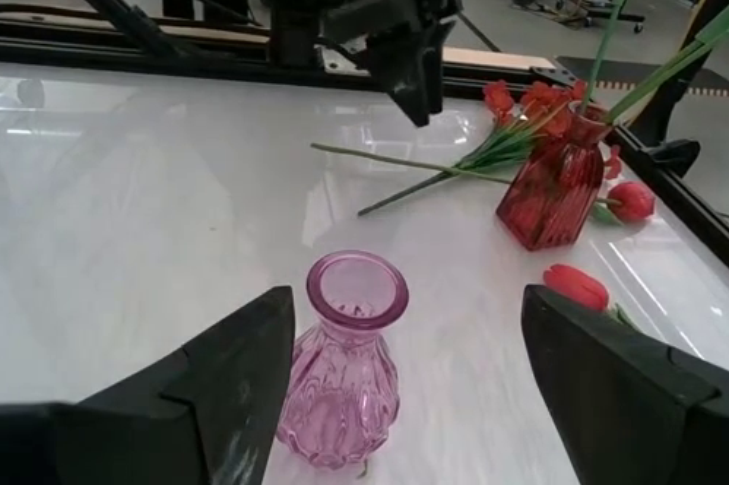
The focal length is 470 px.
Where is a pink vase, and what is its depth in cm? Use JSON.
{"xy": [341, 402], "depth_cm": 19.2}
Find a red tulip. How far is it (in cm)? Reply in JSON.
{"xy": [569, 281], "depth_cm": 33.6}
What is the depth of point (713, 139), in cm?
280.0
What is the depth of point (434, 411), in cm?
26.3
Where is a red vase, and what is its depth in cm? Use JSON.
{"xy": [542, 211], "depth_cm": 37.8}
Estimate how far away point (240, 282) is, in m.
0.31
